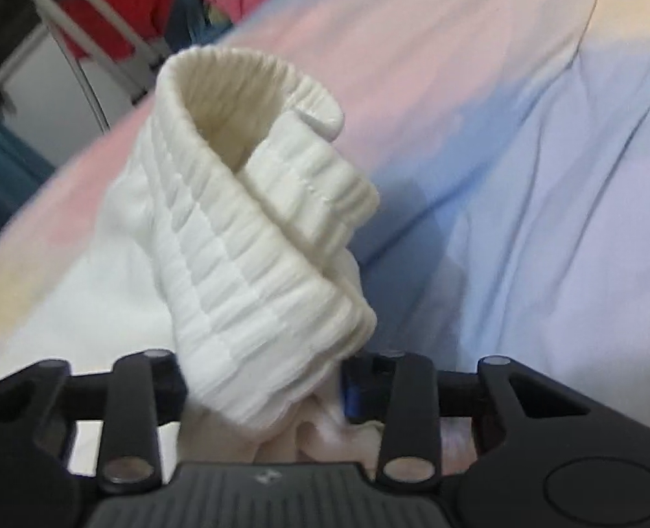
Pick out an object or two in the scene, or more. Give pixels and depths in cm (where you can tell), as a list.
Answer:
- tripod (83, 37): 98.8 cm
- white cloth (81, 308)

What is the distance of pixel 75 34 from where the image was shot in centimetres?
97.4

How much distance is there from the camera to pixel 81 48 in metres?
1.072

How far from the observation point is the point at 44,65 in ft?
4.836

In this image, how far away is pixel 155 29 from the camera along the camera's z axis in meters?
1.168

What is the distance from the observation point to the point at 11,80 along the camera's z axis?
1469 mm
